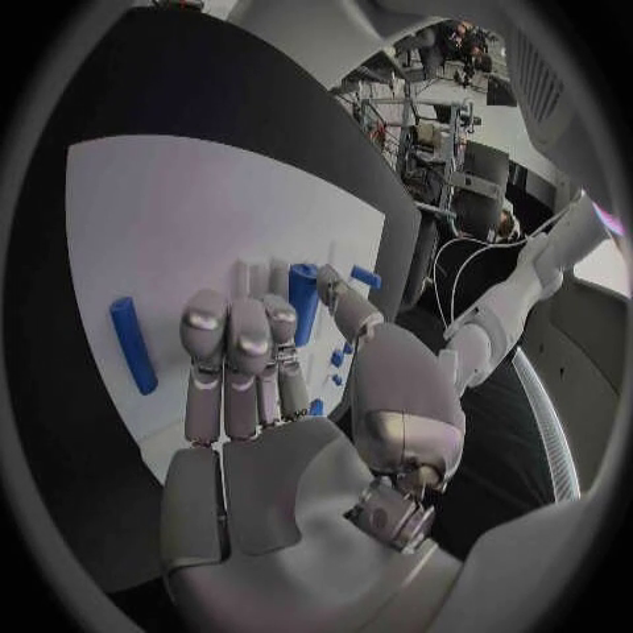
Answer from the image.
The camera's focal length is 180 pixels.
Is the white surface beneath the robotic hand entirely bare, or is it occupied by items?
Occupied by items
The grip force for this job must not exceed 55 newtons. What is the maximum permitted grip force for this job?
The maximum permitted grip force is 55 newtons.
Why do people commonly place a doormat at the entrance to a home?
A doormat allows people to wipe dirt and moisture from their shoes before entering.
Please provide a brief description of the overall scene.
A grey robotic hand with several jointed fingers extends over a pale work surface that holds blue objects of various shapes. A light-coloured robotic arm is visible on the right, and a cluttered area with equipment and metal framing appears in the background.
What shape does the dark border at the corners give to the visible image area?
Roughly circular
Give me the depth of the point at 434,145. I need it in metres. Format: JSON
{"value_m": 0.839}
